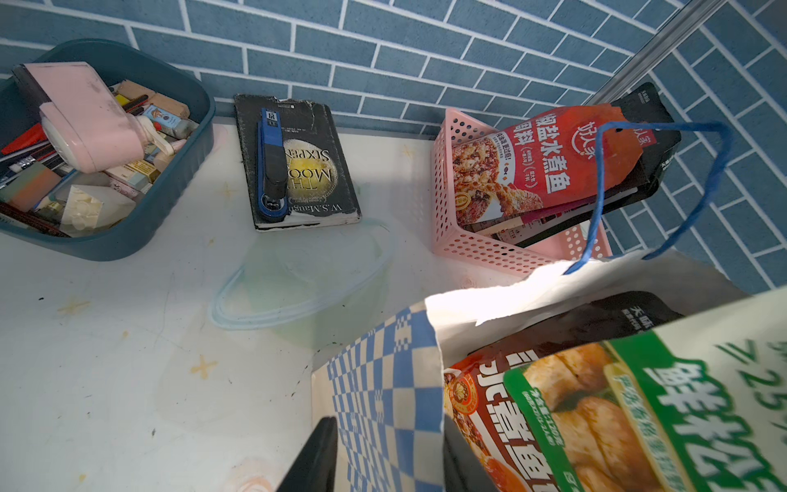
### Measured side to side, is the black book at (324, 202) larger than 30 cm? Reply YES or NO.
NO

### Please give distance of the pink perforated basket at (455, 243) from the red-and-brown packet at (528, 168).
15.4 cm

